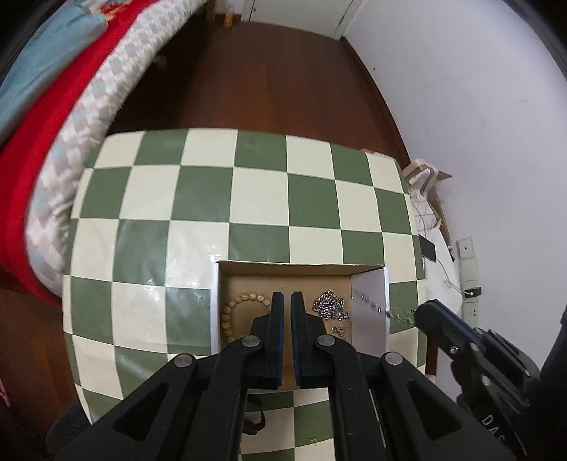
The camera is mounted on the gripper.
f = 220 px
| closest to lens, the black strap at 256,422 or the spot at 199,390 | the spot at 199,390 |
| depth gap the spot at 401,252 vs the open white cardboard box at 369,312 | 8.5 cm |
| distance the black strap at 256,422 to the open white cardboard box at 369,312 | 20.3 cm |
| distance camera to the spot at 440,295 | 57.3 cm |
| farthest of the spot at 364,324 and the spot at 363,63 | the spot at 363,63 |
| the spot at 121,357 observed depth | 17.9 cm |
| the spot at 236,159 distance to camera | 28.2 cm |
